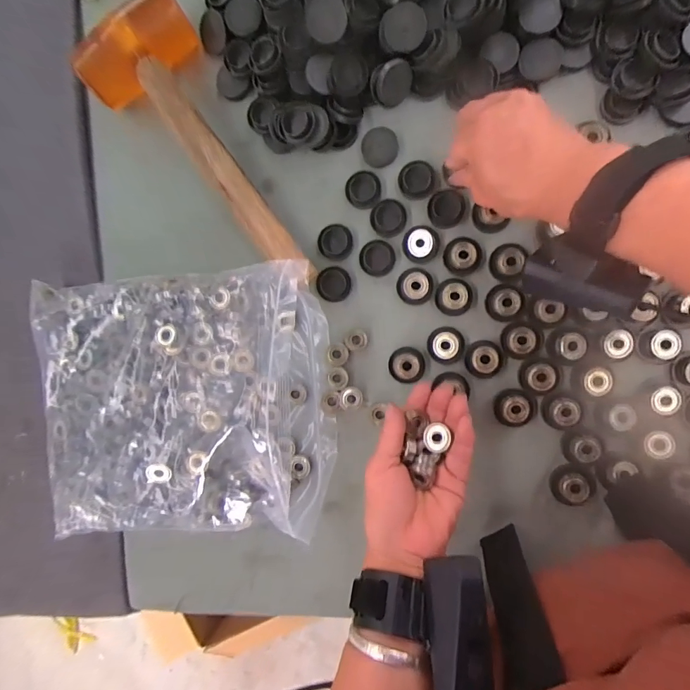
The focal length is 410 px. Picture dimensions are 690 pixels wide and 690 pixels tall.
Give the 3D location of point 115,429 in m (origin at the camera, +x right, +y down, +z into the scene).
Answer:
(-0.201, 0.074, 0.357)

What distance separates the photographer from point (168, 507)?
0.35 meters

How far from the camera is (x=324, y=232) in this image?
0.38 m

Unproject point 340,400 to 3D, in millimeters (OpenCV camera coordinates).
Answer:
(-4, 50, 370)

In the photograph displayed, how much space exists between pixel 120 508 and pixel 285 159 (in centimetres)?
35.0

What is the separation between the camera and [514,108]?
25.4cm

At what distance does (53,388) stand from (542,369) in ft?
1.43

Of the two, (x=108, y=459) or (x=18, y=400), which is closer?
(x=108, y=459)

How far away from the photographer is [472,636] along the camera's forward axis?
0.23 metres

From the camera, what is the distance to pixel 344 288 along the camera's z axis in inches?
14.42

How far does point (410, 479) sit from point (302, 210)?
0.25 metres

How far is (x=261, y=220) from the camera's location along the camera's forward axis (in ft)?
1.15

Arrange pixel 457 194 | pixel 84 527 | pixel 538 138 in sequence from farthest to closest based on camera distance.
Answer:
pixel 84 527 → pixel 457 194 → pixel 538 138

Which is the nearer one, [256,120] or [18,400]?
[256,120]

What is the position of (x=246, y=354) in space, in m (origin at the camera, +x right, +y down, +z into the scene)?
(-0.090, 0.008, 0.371)

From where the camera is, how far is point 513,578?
0.29 metres

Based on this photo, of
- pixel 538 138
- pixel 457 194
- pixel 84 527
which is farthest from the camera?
pixel 84 527

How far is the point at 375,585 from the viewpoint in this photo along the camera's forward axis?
27.1 cm

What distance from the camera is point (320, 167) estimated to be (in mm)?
374

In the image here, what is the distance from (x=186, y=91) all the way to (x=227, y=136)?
49 mm

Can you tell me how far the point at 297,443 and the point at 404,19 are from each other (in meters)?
0.37

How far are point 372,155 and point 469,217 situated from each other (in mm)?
101

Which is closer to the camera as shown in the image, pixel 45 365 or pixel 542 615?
pixel 542 615
